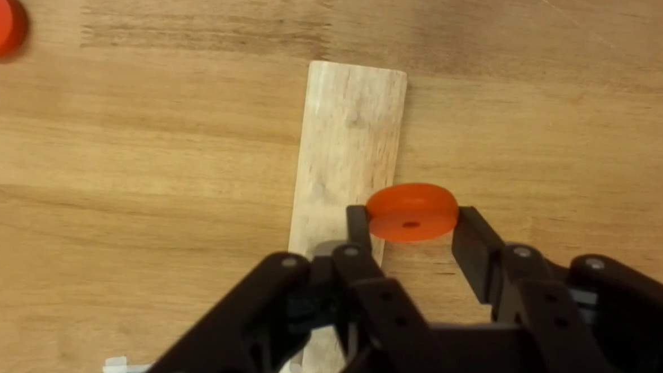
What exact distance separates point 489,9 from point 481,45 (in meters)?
0.020

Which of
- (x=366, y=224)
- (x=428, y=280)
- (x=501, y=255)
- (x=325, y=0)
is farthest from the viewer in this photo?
(x=428, y=280)

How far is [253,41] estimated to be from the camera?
229 mm

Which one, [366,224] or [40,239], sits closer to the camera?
[366,224]

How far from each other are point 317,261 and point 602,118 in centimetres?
20.7

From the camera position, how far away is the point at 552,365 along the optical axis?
7.3 cm

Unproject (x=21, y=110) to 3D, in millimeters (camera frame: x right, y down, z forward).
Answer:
(-172, -42, 230)

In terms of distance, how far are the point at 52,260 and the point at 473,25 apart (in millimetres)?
276

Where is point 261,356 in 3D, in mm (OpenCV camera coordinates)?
(-16, 40, 97)

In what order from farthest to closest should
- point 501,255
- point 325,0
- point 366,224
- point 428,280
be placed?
point 428,280 > point 325,0 > point 366,224 > point 501,255

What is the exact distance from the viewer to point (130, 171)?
0.774 ft

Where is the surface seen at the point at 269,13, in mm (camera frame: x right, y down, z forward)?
(-34, -95, 228)

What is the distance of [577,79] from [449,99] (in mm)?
75

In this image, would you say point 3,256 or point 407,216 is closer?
point 407,216

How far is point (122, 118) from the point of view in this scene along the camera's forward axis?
23.2 cm

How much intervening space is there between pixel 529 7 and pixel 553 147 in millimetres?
81

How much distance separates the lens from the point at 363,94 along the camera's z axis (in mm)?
224

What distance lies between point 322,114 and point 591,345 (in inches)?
6.74

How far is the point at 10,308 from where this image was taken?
244 millimetres

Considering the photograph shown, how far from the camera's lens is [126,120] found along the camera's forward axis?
23.3 cm

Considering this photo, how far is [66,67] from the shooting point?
8.99 inches

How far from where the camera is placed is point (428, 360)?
74 millimetres

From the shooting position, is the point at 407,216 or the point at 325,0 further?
the point at 325,0
